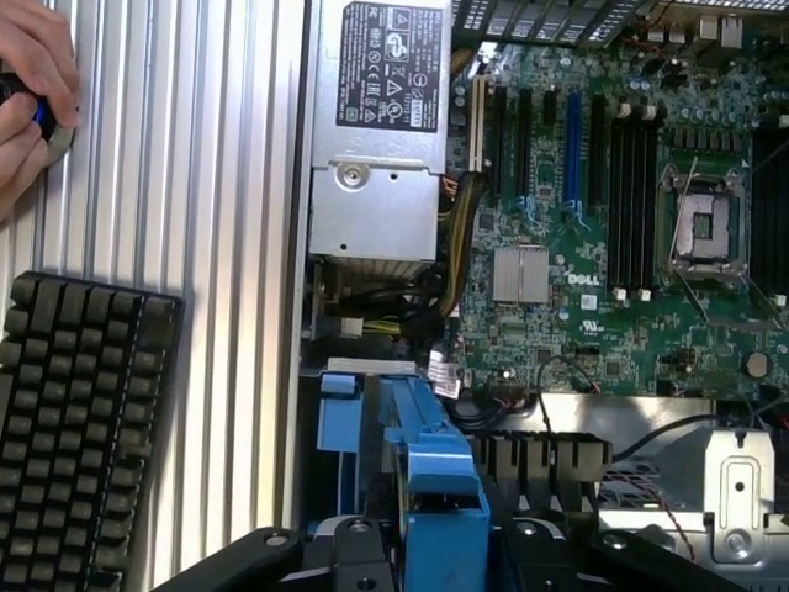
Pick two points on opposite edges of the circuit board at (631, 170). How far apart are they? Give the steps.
Actual span: about 28.1 cm
Edges: (620, 395), (638, 49)
Span in pixels = sqrt((638 - 620)^2 + (395 - 49)^2) = 346 px
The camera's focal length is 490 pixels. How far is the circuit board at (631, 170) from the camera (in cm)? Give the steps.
Depth = focal length * actual span / span in pixels = 490 * 28.1 / 346 = 39.8 cm
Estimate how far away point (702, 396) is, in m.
0.392
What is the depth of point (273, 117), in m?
0.402
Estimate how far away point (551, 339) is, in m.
0.386
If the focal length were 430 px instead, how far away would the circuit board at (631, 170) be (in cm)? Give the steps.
Depth = focal length * actual span / span in pixels = 430 * 28.1 / 346 = 34.9 cm
